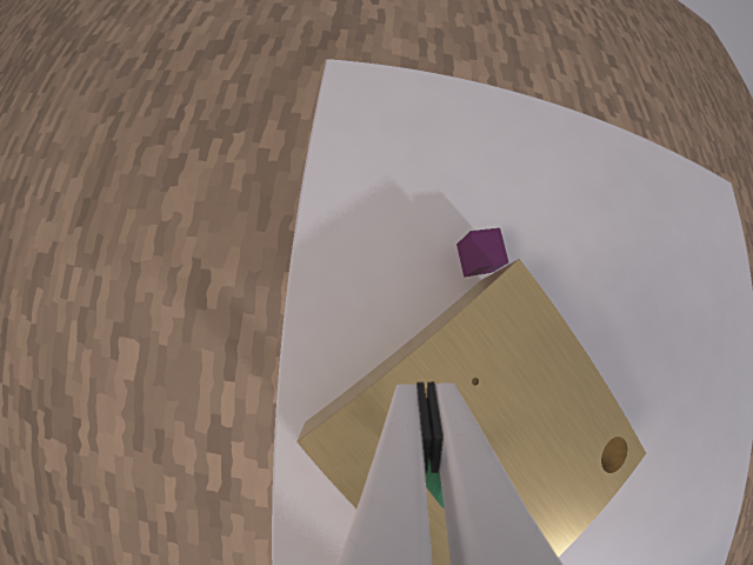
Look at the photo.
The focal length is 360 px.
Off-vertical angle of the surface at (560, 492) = 90°
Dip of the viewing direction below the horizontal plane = 76°
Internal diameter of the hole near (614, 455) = 2.9 cm
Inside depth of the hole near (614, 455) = 1.5 cm
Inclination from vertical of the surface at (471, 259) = 1°
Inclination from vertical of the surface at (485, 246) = 90°
